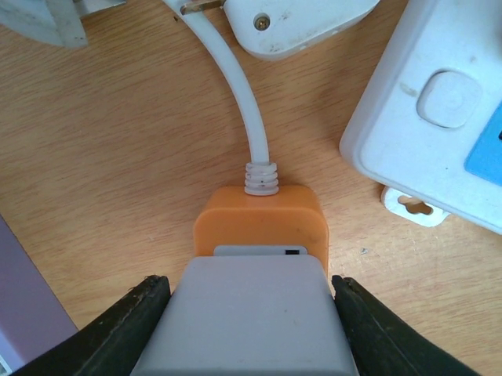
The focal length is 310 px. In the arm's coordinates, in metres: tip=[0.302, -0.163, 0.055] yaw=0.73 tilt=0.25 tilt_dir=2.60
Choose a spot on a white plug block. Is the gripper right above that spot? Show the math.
White plug block: at (293, 25)
Spot straight below the gripper: (250, 294)
Offset right in the picture ≈ 0.012 m
Offset up in the picture ≈ 0.086 m
Picture right, in the arm's axes = (cos(yaw), sin(yaw)) = (cos(0.73), sin(0.73)) = (0.745, 0.667)
Picture up, in the arm's axes = (-sin(yaw), cos(yaw)) = (-0.667, 0.745)
Move = offset right · picture right + offset up · picture up = 0.012 · (0.745, 0.667) + 0.086 · (-0.667, 0.745) = (-0.048, 0.072) m
Target = tip + move = (0.302, -0.163) + (-0.048, 0.072) = (0.254, -0.091) m
Length of the move = √((-0.048)² + 0.072²) = 0.087 m
Lined up (within 0.02 m)? 0.087 ≥ 0.02, so no
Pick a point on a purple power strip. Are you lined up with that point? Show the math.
Purple power strip: at (35, 323)
Spot straight below the gripper: (250, 294)
Offset right in the picture ≈ -0.106 m
Offset up in the picture ≈ -0.043 m
Picture right, in the arm's axes = (cos(yaw), sin(yaw)) = (cos(0.73), sin(0.73)) = (0.745, 0.667)
Picture up, in the arm's axes = (-sin(yaw), cos(yaw)) = (-0.667, 0.745)
Move = offset right · picture right + offset up · picture up = -0.106 · (0.745, 0.667) + (-0.043) · (-0.667, 0.745) = (-0.050, -0.103) m
Target = tip + move = (0.302, -0.163) + (-0.050, -0.103) = (0.252, -0.266) m
Length of the move = √((-0.050)² + (-0.103)²) = 0.114 m
Lined up (within 0.02 m)? 0.114 ≥ 0.02, so no
